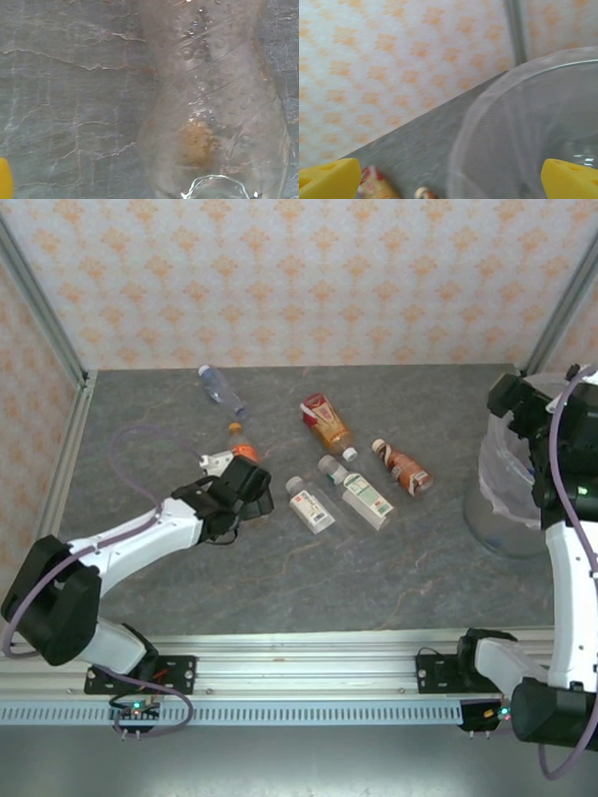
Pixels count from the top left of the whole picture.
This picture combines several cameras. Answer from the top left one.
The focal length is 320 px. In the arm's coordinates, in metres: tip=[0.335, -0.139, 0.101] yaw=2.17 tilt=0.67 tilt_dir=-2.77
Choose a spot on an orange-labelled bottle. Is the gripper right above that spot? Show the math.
Orange-labelled bottle: at (208, 104)
Where the gripper would land: (152, 158)
Offset right in the picture: about 0.022 m
Offset up in the picture: about 0.022 m
Picture right, in the arm's axes = (cos(yaw), sin(yaw)) = (cos(2.17), sin(2.17)) = (-0.564, 0.826)
Picture up, in the arm's axes = (-sin(yaw), cos(yaw)) = (-0.826, -0.564)
Move = offset right * picture right + offset up * picture up = 0.022 * (-0.564, 0.826) + 0.022 * (-0.826, -0.564) = (-0.031, 0.006) m
New position = tip + move = (0.335, -0.139) + (-0.031, 0.006) = (0.304, -0.133) m
Length of the move = sqrt((-0.031)^2 + 0.006^2) = 0.032 m
Lined up (within 0.02 m)? 0.032 >= 0.02, so no
